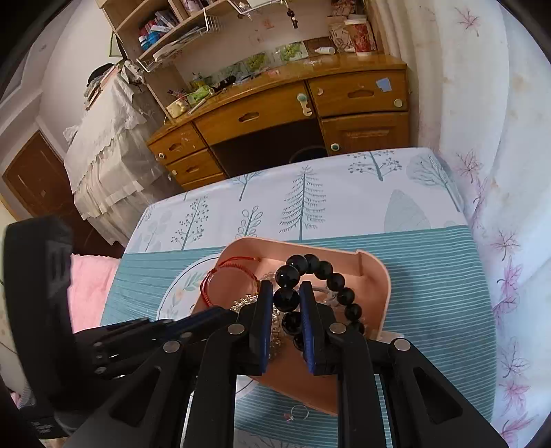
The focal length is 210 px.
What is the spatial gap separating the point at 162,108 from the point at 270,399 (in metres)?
1.611

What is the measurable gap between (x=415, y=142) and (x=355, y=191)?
671 millimetres

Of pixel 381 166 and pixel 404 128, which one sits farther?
pixel 404 128

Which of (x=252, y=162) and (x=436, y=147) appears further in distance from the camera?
(x=252, y=162)

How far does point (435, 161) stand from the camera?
29.5 centimetres

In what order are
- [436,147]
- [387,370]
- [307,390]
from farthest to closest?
[436,147]
[307,390]
[387,370]

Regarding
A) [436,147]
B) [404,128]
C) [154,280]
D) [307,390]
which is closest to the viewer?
[307,390]

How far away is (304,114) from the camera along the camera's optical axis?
79.4cm

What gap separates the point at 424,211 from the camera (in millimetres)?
253

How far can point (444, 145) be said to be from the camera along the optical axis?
1.379 ft

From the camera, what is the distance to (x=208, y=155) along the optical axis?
1.061 m

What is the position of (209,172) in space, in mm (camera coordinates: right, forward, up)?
(-441, 1163, 375)

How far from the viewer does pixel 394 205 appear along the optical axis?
0.277 m

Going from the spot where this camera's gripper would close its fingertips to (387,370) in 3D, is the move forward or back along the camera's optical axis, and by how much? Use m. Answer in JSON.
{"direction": "back", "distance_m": 0.069}

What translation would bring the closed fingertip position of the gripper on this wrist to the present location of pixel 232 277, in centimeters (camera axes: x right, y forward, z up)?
(-6.7, 13.4, -1.7)

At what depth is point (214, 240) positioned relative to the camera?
368 mm

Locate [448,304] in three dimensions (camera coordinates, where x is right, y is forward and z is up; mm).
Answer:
(185, 176, -77)

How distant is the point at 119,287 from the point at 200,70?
154.7cm

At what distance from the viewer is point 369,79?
0.582 m

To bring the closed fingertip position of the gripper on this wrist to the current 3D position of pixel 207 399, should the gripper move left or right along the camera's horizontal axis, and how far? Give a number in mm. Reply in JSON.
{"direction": "left", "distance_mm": 22}

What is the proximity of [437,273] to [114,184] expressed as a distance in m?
1.816

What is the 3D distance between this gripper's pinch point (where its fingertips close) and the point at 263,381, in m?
0.122

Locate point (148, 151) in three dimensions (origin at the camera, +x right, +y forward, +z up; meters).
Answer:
(-0.924, 1.141, 0.576)

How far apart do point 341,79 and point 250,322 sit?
2.776ft

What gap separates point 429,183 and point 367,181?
10.8 centimetres

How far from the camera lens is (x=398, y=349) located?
0.061m

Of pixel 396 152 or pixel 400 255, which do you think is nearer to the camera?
pixel 400 255
